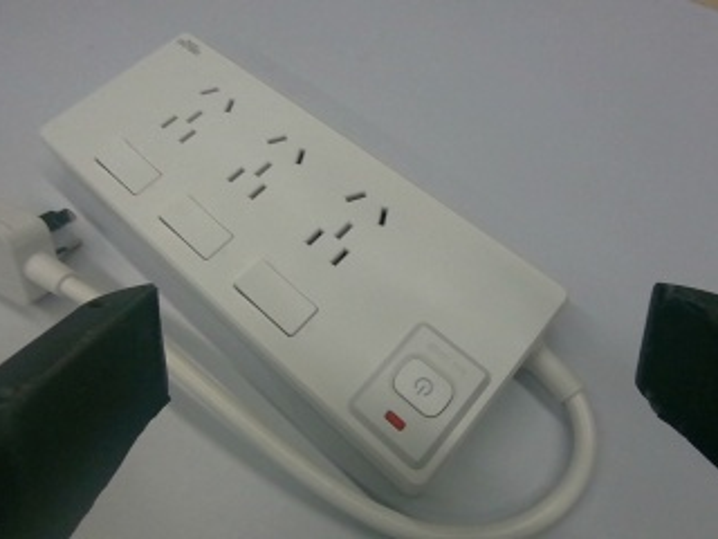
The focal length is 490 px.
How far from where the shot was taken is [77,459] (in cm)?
6.6

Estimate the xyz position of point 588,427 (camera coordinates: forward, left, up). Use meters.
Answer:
(0.162, -0.076, -0.053)

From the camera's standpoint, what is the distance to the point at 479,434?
0.171m

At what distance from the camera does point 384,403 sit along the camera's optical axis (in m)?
0.150

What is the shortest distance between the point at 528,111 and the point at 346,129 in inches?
3.53

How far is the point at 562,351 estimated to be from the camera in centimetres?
18.4

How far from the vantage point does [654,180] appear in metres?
0.218

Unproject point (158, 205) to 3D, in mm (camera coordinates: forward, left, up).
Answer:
(189, 78, 25)

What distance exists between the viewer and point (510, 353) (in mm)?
158

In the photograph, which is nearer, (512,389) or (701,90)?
(512,389)

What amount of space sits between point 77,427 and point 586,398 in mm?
156

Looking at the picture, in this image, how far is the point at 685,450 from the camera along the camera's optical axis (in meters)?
0.167

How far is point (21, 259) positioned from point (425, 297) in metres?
0.146

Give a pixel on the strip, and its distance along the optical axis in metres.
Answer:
[306,241], 0.179 metres

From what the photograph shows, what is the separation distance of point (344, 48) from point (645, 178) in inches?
6.44

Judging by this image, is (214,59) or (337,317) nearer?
(337,317)

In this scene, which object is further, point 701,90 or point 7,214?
point 701,90

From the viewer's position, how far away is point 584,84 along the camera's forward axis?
247mm
